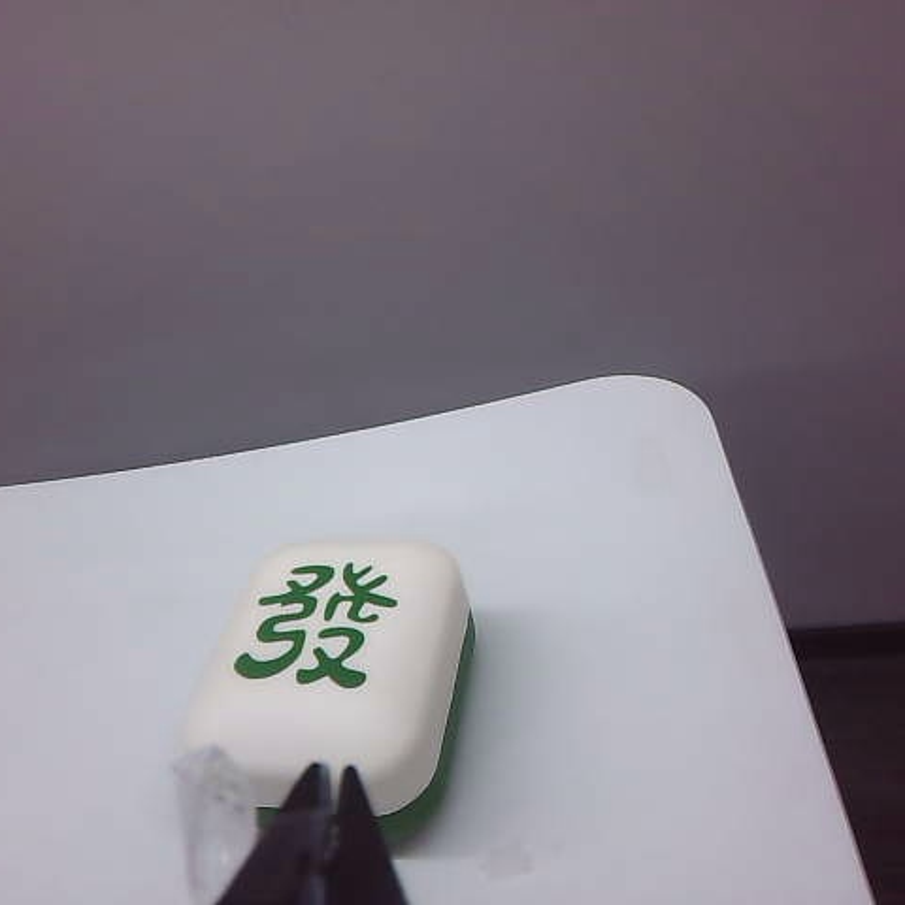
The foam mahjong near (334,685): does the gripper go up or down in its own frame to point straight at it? down
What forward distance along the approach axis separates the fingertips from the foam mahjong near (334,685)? about 13.3 centimeters
